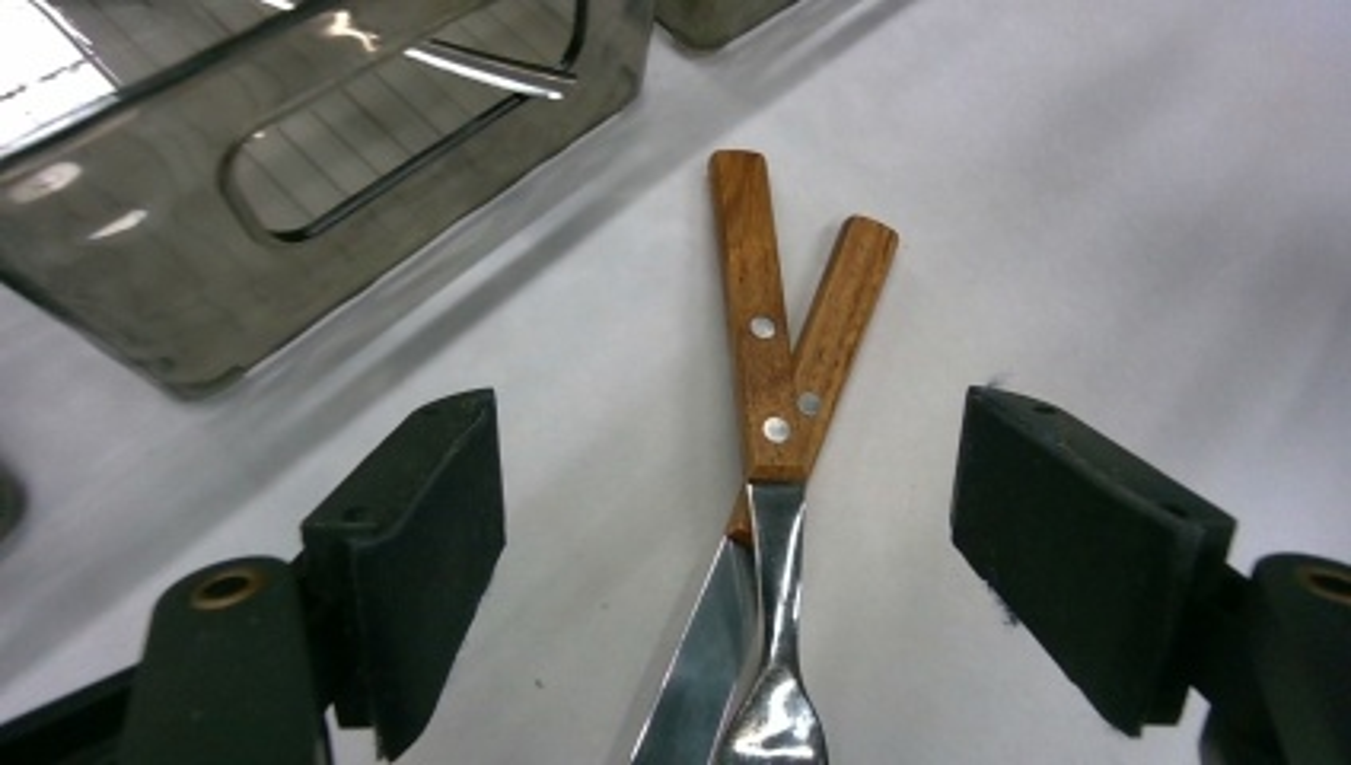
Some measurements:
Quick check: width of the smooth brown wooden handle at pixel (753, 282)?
For the smooth brown wooden handle at pixel (753, 282), the width is 1.5 centimetres.
